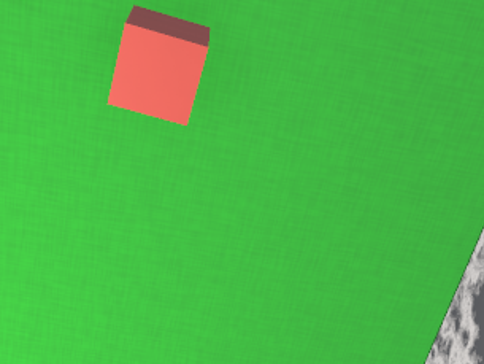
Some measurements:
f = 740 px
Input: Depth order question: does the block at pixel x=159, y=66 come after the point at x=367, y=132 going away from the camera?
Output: No
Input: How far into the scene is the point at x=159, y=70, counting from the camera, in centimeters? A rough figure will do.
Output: Roughly 38 cm
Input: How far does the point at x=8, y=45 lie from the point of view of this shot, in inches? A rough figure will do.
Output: Roughly 16 in
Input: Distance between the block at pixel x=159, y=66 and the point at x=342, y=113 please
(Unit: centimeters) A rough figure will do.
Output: Roughly 12 cm
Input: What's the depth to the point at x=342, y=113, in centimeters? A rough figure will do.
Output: Roughly 44 cm
